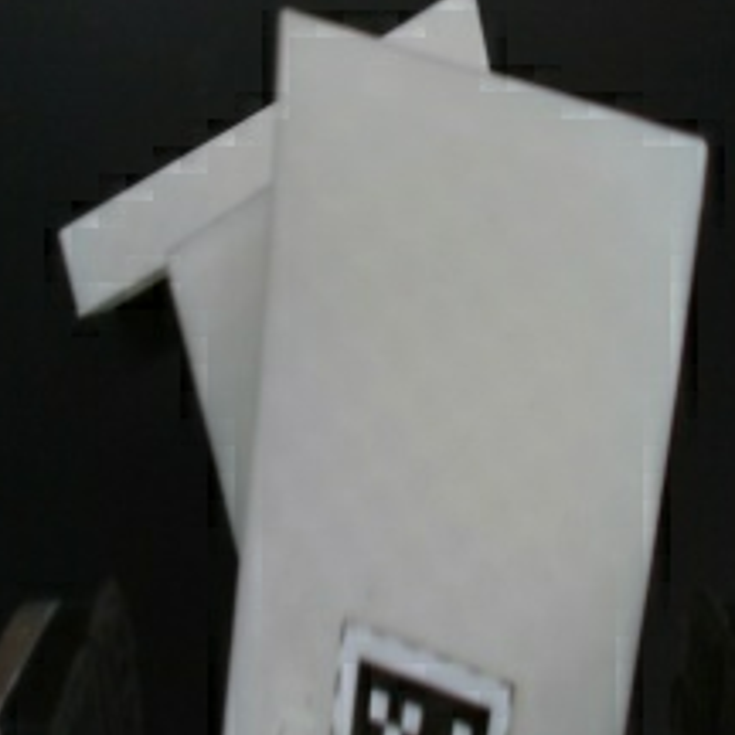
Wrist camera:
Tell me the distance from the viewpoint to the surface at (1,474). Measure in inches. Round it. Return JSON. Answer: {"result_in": 10}
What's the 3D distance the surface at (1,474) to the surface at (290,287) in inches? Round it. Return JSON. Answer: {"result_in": 9}
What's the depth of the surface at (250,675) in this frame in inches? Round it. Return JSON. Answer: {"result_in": 3}
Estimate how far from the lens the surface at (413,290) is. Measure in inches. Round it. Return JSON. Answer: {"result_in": 3}
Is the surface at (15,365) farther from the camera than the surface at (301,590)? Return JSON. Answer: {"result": true}
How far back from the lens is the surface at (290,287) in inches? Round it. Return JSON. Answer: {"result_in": 3}
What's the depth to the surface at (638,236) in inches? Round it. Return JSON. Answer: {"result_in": 3}
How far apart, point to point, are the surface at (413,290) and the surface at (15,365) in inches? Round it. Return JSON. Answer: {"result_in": 9}
